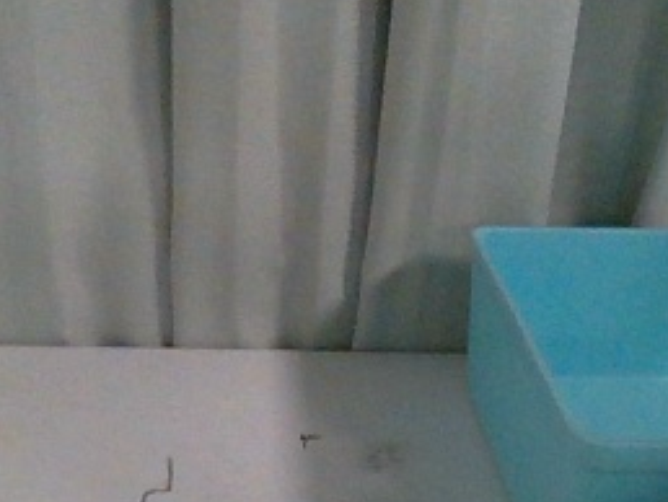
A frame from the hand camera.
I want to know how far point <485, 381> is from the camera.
Roughly 590mm.
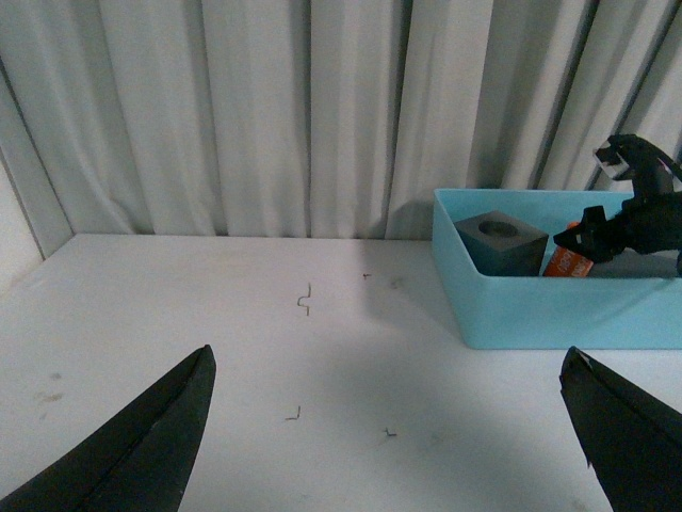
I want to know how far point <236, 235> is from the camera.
Roughly 696mm.
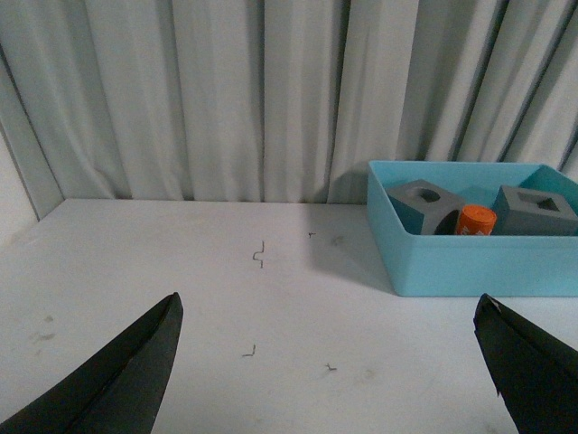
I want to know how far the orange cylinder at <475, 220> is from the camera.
Roughly 487mm.
